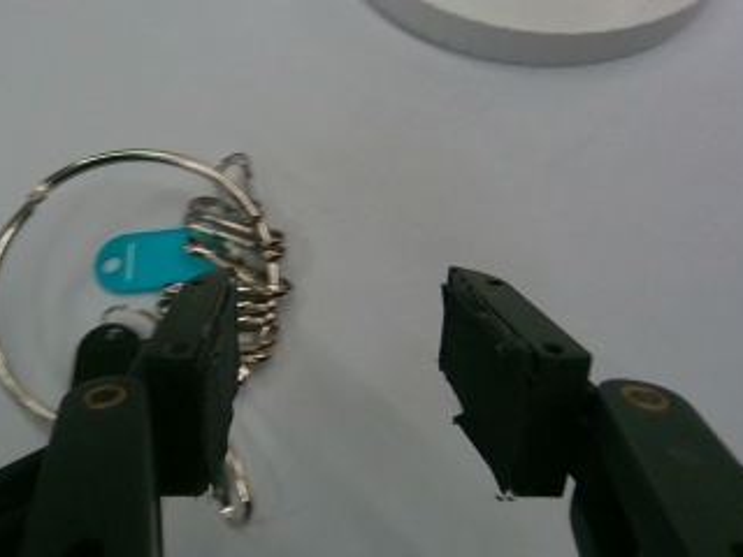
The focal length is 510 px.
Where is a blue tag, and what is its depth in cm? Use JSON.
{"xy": [145, 261], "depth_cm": 16.8}
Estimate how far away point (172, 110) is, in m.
0.200
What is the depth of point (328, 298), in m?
0.166
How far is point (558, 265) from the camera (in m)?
0.167
